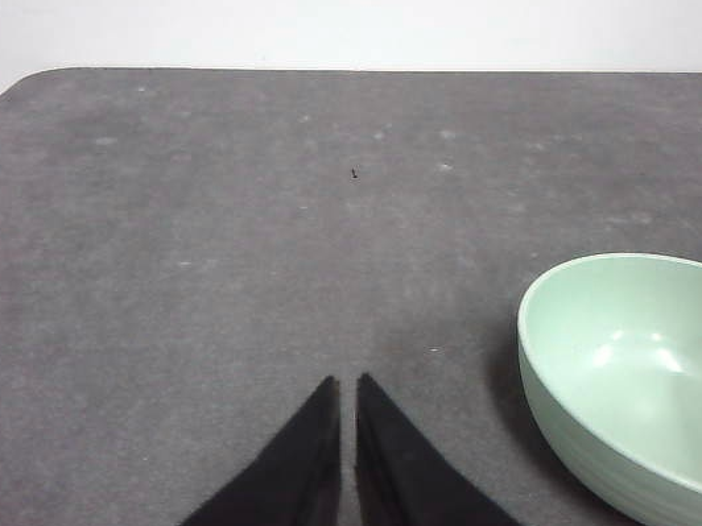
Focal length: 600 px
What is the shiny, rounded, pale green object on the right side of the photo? It is a bowl.
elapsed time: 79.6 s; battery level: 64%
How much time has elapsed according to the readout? The elapsed time is 79.6 s.
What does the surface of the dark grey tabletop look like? It is mottled, with small pale specks and scuffs scattered over it.
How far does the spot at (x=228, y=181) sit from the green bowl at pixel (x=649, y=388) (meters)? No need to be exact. Best guess: 0.32 meters.
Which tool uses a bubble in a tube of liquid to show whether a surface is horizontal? A spirit level uses a bubble in liquid to show this.
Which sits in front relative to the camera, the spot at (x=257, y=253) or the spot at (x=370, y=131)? The spot at (x=257, y=253) is in front.
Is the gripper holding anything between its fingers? No, it's empty.
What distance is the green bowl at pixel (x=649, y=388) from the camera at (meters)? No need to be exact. Estimated at 0.29 meters.
